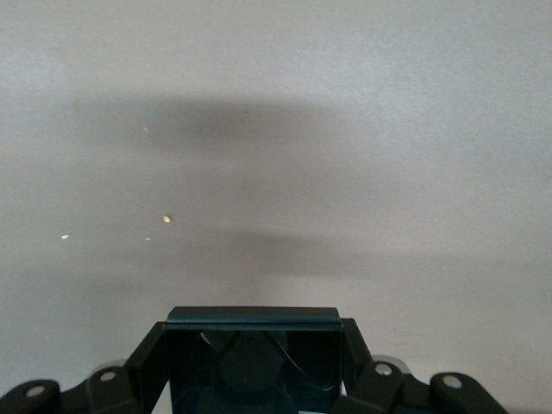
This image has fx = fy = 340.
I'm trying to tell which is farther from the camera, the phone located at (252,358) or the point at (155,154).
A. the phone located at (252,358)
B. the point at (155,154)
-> B
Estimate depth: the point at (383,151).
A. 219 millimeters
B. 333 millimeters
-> A
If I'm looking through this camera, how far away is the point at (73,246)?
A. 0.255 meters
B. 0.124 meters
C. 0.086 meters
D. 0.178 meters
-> A
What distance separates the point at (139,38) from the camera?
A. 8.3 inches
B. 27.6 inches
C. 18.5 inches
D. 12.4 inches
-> A
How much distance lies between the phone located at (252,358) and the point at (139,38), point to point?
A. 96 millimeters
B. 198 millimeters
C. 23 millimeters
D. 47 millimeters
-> B
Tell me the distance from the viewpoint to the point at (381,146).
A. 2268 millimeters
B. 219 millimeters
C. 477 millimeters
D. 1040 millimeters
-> B
